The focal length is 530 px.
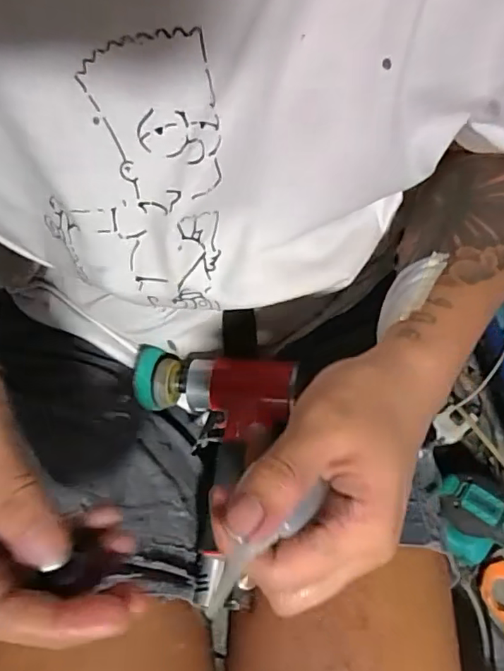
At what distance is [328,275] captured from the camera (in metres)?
0.343

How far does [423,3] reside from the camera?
0.648 feet

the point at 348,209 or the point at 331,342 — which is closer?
the point at 348,209

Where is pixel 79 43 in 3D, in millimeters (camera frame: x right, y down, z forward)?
(-67, -113, 205)

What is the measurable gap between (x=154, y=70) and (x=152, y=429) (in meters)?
0.222

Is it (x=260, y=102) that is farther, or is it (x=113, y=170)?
(x=113, y=170)

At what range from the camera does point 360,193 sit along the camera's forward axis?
296 mm

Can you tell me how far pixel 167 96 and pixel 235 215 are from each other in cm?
6.9

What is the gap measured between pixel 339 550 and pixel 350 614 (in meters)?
0.086

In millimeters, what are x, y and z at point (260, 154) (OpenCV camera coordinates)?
(4, -84, 245)

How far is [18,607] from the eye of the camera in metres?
0.180

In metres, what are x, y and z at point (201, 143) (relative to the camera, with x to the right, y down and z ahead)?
(-0.022, -0.083, 0.229)

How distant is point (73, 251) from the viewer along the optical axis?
28.7cm

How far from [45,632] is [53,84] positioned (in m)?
0.206

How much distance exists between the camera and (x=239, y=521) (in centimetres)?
19.2

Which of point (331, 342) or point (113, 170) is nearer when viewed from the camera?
point (113, 170)

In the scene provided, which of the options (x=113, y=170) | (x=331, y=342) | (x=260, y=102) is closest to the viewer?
(x=260, y=102)

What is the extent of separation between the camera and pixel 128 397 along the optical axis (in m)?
0.360

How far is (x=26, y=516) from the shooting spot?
7.92 inches

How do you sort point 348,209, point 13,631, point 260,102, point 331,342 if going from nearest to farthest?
1. point 13,631
2. point 260,102
3. point 348,209
4. point 331,342

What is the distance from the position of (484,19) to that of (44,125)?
188mm

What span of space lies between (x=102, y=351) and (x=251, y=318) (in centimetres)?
10.9

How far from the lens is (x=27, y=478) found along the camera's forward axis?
0.204 meters
